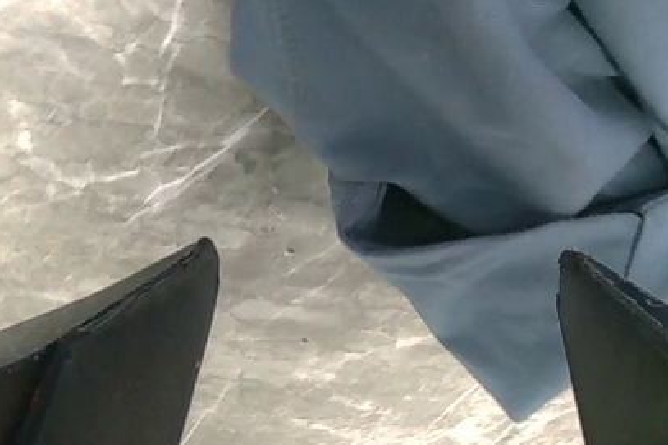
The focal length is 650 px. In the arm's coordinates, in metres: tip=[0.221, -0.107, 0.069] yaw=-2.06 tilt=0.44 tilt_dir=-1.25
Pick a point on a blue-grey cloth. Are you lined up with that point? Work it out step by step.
Blue-grey cloth: at (622, 25)
Where the gripper would land: (364, 211)
Offset right in the image ≈ 0.068 m
Offset up in the image ≈ 0.043 m
Image right, in the arm's axes = (cos(yaw), sin(yaw)) = (cos(-2.06), sin(-2.06)) = (-0.470, -0.883)
Image up, in the arm's axes = (-sin(yaw), cos(yaw)) = (0.883, -0.470)
Move = offset right × image right + offset up × image up = 0.068 × (-0.470, -0.883) + 0.043 × (0.883, -0.470) = (0.006, -0.080) m
New position = tip + move = (0.221, -0.107) + (0.006, -0.080) = (0.227, -0.187) m
Length of the move = √(0.006² + (-0.080)²) = 0.080 m
Lined up (within 0.02 m)? 0.080 ≥ 0.02, so no
